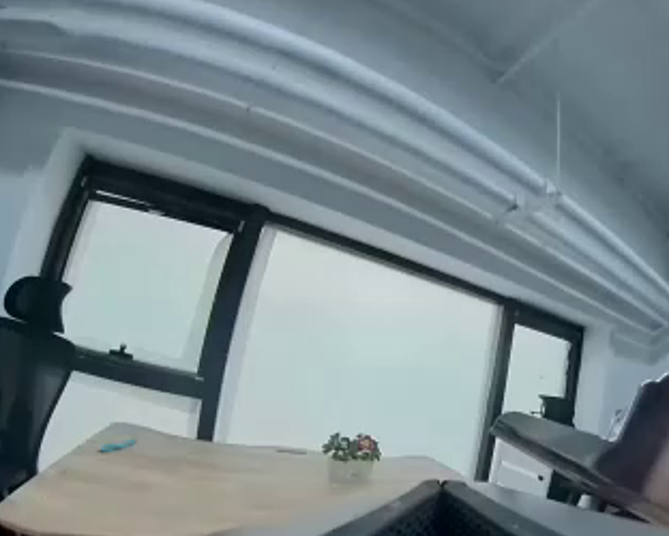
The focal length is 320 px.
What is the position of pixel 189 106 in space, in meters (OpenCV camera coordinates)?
(-0.647, -0.705, 1.403)

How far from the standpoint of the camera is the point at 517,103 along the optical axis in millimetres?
1878

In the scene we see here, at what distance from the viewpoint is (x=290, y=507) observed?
28.21 inches

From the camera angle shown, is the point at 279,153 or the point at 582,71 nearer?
the point at 279,153

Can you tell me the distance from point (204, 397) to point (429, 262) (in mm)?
1346

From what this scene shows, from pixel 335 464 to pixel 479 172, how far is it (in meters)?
1.308

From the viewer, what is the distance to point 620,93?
158.9 cm

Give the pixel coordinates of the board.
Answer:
(586, 455)

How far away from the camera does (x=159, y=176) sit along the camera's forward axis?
5.256 feet

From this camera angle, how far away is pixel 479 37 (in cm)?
176.9

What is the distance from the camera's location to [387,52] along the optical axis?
1.634 metres

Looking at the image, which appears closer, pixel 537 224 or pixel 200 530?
pixel 200 530

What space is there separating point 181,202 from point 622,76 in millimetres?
2705

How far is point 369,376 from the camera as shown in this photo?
172.4 cm

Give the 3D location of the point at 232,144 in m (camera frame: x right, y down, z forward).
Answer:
(-0.450, -0.533, 1.439)

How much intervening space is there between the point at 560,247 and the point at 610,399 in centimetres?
145.5

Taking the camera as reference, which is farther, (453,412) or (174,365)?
(453,412)

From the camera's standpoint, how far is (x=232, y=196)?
1.644 m
